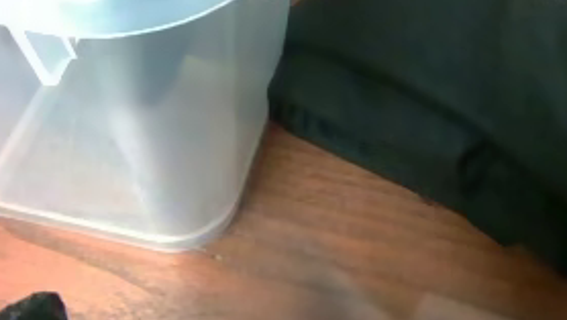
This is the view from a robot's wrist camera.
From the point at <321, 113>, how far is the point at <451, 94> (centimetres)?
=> I get 4.3 centimetres.
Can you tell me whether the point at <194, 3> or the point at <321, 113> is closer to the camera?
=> That would be the point at <194, 3>.
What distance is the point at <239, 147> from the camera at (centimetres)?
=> About 19.5 centimetres from the camera.
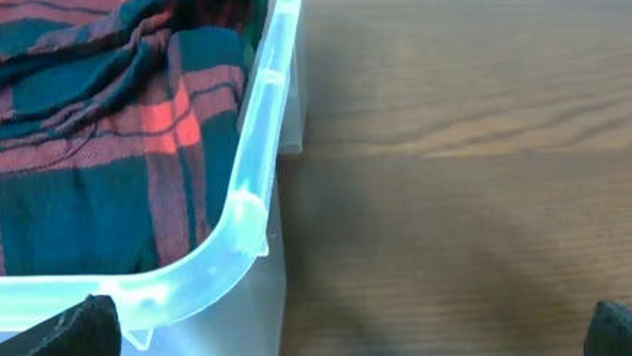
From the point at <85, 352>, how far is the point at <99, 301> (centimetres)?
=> I get 0.9 centimetres.
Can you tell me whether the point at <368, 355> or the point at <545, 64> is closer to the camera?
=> That would be the point at <368, 355>.
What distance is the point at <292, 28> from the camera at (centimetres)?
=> About 19.7 centimetres from the camera.
